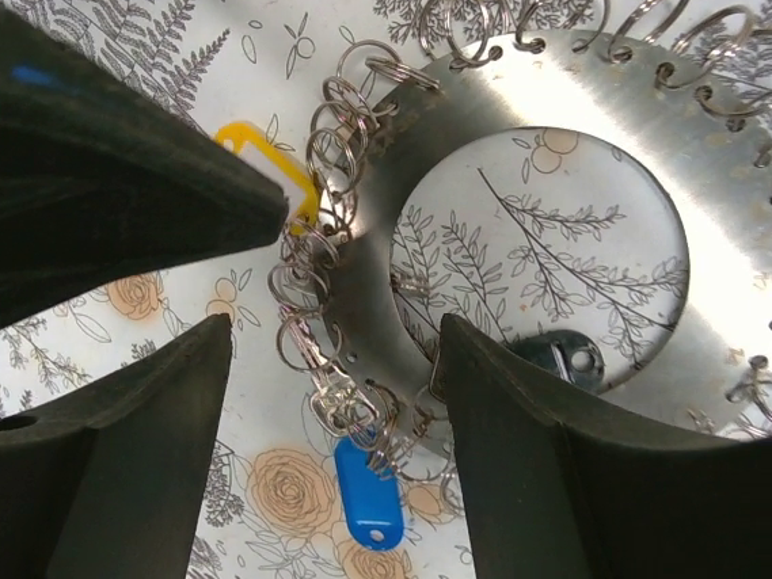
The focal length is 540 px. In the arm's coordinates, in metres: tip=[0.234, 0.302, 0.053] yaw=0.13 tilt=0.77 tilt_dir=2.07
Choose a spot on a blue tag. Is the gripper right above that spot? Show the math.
Blue tag: pixel (372, 501)
Spot straight below the gripper: (367, 300)
Gap right in the image ≈ 0.002 m
Gap up in the image ≈ -0.079 m
Image right, in the arm's axes = (cos(yaw), sin(yaw)) = (cos(0.13), sin(0.13)) = (0.992, 0.130)
Image up, in the arm's axes = (-sin(yaw), cos(yaw)) = (-0.130, 0.992)
Move = gap right * image right + gap up * image up = 0.002 * (0.992, 0.130) + (-0.079) * (-0.130, 0.992) = (0.012, -0.078) m
Target = tip + move = (0.234, 0.302) + (0.012, -0.078) = (0.246, 0.224) m
Length of the move = sqrt(0.012^2 + (-0.078)^2) = 0.079 m
Lined up (within 0.02 m)? 0.079 >= 0.02, so no
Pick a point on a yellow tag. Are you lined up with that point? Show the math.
Yellow tag: pixel (243, 138)
Spot straight below the gripper: (367, 300)
Gap right in the image ≈ -0.046 m
Gap up in the image ≈ 0.054 m
Image right, in the arm's axes = (cos(yaw), sin(yaw)) = (cos(0.13), sin(0.13)) = (0.992, 0.130)
Image up, in the arm's axes = (-sin(yaw), cos(yaw)) = (-0.130, 0.992)
Move = gap right * image right + gap up * image up = -0.046 * (0.992, 0.130) + 0.054 * (-0.130, 0.992) = (-0.053, 0.048) m
Target = tip + move = (0.234, 0.302) + (-0.053, 0.048) = (0.181, 0.350) m
Length of the move = sqrt((-0.053)^2 + 0.048^2) = 0.072 m
Lined up (within 0.02 m)? 0.072 >= 0.02, so no
